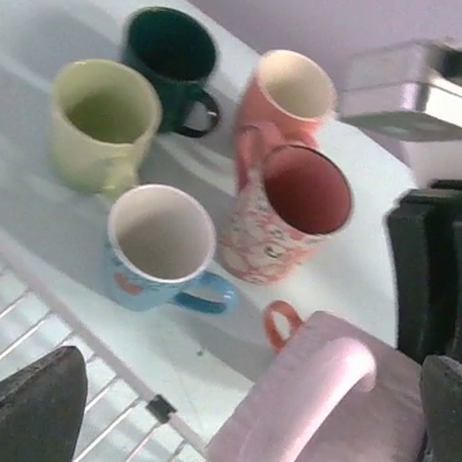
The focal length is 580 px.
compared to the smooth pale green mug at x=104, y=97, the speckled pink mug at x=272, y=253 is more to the right in this shot.
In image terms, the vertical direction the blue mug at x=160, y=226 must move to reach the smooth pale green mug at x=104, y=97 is up.
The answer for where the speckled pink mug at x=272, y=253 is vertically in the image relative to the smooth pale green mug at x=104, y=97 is down.
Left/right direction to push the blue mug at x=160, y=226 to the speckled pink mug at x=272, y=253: right.
